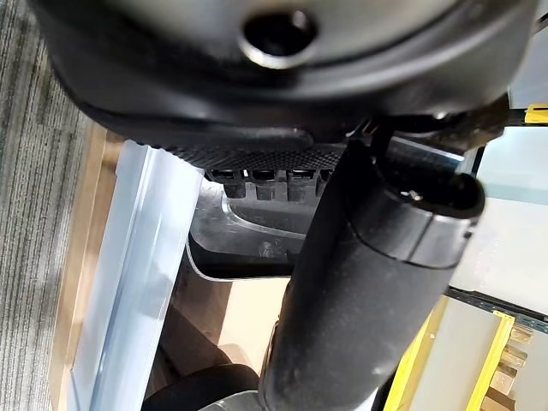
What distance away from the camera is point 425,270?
0.204ft

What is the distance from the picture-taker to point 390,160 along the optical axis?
0.06 m

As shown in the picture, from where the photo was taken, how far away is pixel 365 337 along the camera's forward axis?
2.84 inches

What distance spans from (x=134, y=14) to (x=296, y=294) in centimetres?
7.4

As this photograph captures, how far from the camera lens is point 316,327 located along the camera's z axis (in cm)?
7.6

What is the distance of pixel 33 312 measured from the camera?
19.35 inches

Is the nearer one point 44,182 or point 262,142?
point 262,142

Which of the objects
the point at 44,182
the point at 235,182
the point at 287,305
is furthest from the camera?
the point at 44,182

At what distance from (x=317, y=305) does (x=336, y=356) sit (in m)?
0.02

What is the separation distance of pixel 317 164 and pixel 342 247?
3.2cm

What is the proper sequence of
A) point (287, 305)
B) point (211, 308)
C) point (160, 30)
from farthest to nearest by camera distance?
point (211, 308) → point (287, 305) → point (160, 30)

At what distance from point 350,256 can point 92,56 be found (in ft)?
0.22

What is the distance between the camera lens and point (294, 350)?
0.273ft

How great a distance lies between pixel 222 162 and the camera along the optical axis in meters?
0.09

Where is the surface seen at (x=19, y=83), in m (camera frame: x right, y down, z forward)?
(-0.428, -0.213, 0.406)

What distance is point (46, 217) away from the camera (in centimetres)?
46.8

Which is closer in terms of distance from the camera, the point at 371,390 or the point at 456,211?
the point at 456,211

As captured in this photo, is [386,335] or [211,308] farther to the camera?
[211,308]

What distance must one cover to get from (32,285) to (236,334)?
465mm

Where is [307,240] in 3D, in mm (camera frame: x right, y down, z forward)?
(6, 7, 77)

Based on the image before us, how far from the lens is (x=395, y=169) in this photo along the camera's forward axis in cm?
6.1

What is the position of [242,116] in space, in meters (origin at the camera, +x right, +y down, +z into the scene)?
(-0.009, -0.021, 0.054)

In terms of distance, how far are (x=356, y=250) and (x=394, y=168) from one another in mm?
22
